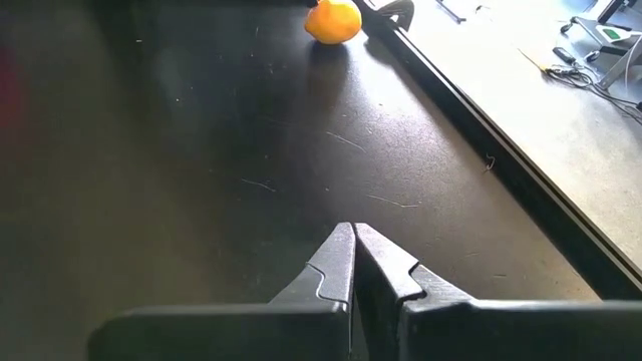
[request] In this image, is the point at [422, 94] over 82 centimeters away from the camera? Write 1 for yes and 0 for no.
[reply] 0
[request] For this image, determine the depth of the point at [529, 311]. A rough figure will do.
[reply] Roughly 4 centimeters
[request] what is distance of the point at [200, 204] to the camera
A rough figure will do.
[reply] Roughly 25 centimeters
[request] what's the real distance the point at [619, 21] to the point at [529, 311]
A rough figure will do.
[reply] Roughly 440 centimeters
